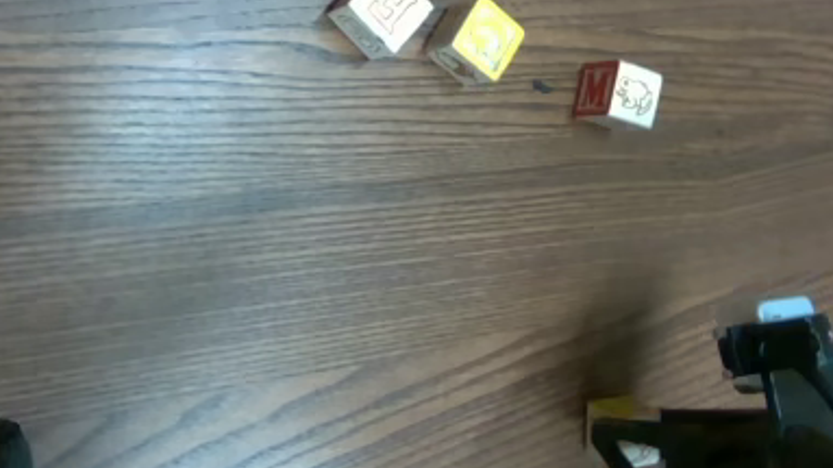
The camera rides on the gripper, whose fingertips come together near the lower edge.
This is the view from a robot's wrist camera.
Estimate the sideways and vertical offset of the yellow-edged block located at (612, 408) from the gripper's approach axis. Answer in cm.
13.1 right, then 21.2 down

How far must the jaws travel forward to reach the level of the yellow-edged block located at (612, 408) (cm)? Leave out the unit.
24.9

